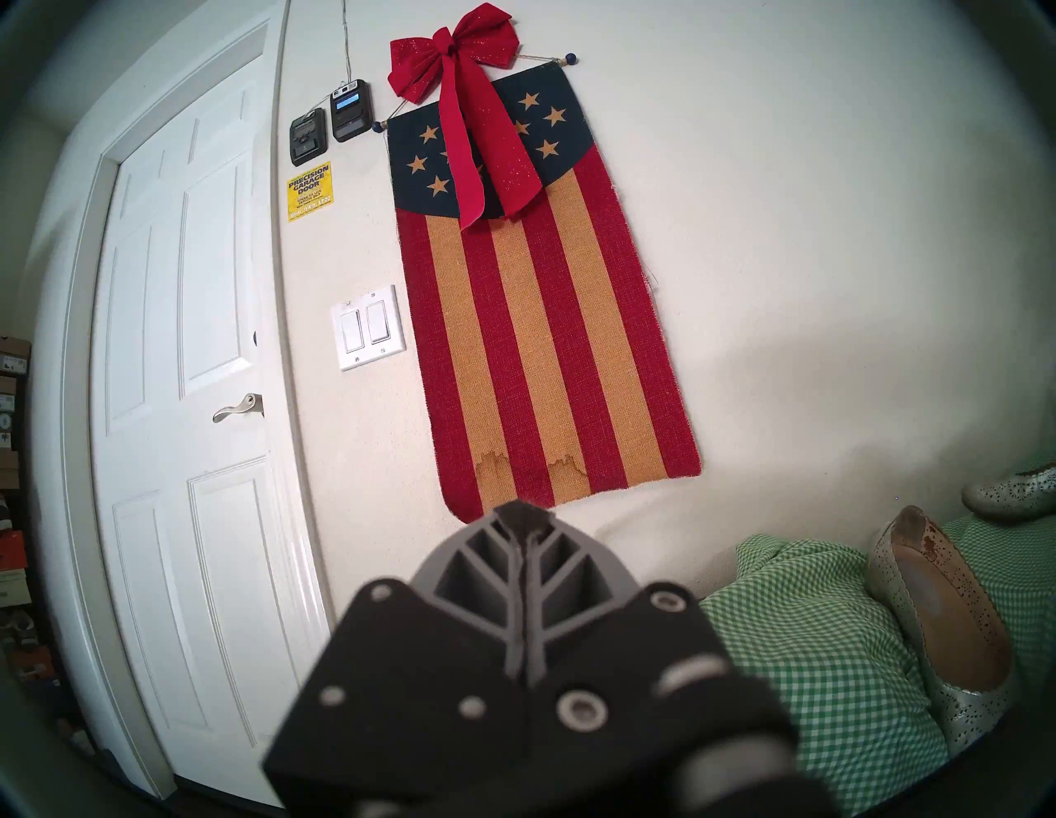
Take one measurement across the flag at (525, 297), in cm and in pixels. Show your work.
Actual size ≈ 34.2 cm
Endpoints: (414, 331), (640, 263)
Apparent size = √((640 − 414)² + (331 − 263)²) = 236 px
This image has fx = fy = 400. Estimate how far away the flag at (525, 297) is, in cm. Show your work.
Distance from the camera = focal length × actual size ÷ apparent size = 400 × 34.2 ÷ 236 = 58.0 cm
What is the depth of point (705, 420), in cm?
51.5
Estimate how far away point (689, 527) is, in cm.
50.2
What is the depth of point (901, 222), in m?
0.487
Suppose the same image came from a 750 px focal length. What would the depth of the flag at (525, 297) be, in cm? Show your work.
Distance from the camera = focal length × actual size ÷ apparent size = 750 × 34.2 ÷ 236 = 108.7 cm
